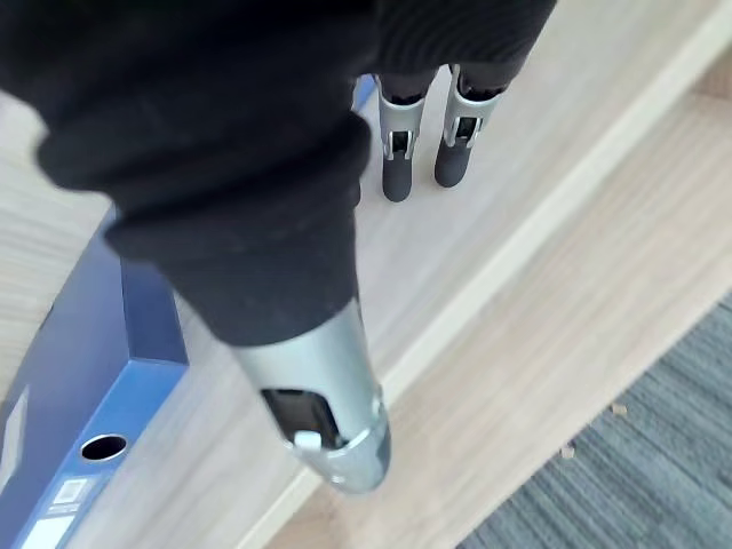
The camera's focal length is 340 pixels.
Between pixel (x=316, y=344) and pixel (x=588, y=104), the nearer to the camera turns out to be pixel (x=316, y=344).
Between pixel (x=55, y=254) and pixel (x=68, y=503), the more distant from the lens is pixel (x=55, y=254).
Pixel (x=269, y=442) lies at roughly 15 cm from the camera.
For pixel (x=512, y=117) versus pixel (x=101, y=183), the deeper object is pixel (x=512, y=117).
